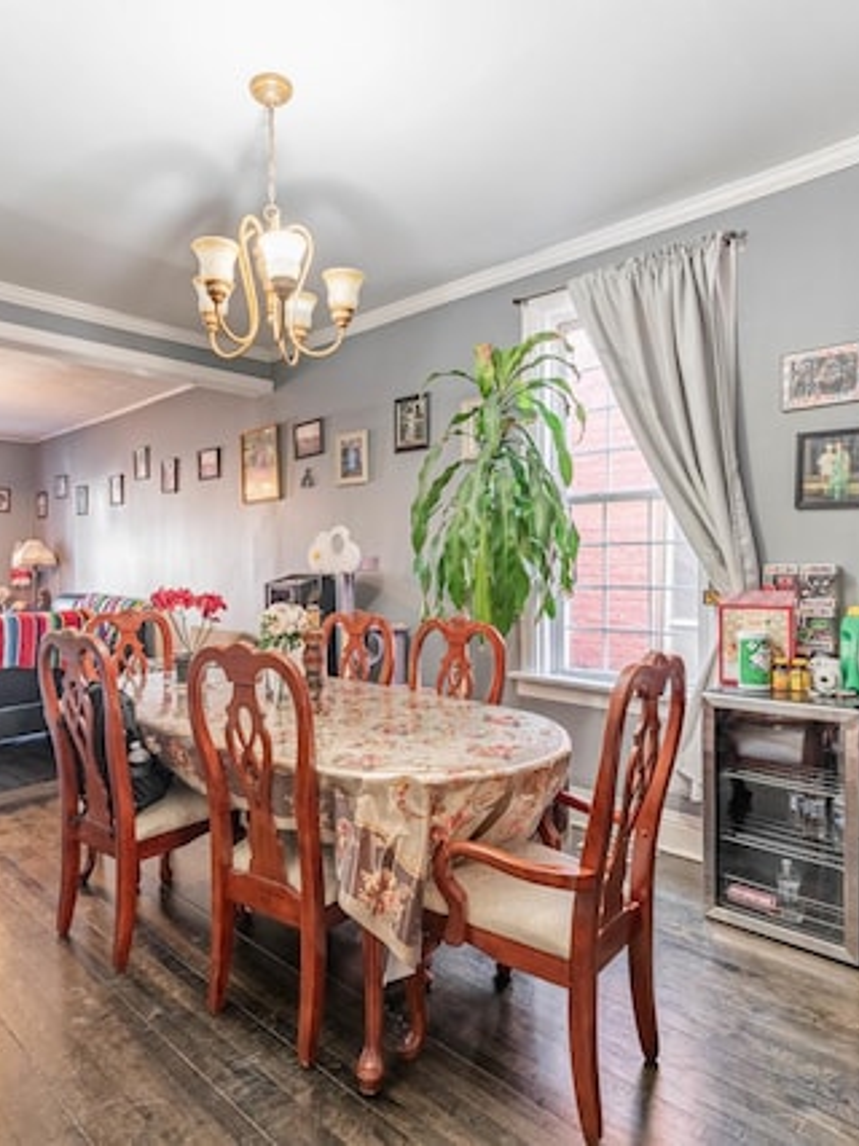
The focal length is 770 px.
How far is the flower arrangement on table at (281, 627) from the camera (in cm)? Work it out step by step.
Edge pixels: (258, 627), (311, 627)
Real size: about 18.3 cm
Size in the image = 311 - 258 = 53 px
Depth = focal length * real size / size in the image = 770 * 18.3 / 53 = 265.9 cm
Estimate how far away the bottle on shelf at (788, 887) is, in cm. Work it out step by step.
Edge pixels: (787, 858), (790, 922)
Real size: about 20.9 cm
Size in the image = sqrt((790 - 787)^2 + (922 - 858)^2) = 64 px
Depth = focal length * real size / size in the image = 770 * 20.9 / 64 = 251.5 cm
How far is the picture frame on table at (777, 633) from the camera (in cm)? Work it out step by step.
Edge pixels: (768, 588), (768, 686)
Real size: about 33.8 cm
Size in the image = 686 - 588 = 98 px
Depth = focal length * real size / size in the image = 770 * 33.8 / 98 = 265.6 cm
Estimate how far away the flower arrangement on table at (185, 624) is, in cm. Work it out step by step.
Edge pixels: (150, 606), (227, 606)
Real size: about 30.4 cm
Size in the image = 227 - 150 = 77 px
Depth = focal length * real size / size in the image = 770 * 30.4 / 77 = 304.0 cm
